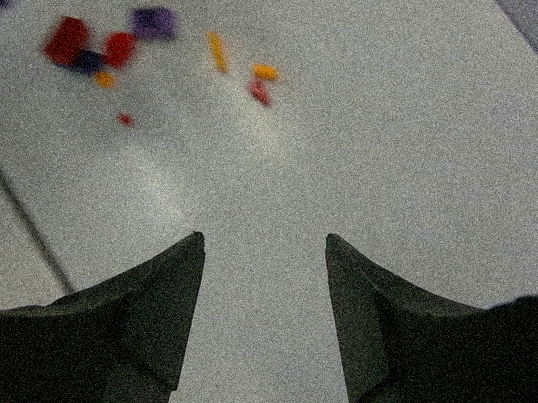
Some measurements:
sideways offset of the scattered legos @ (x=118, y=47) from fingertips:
214 mm to the left
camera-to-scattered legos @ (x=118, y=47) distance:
450 mm
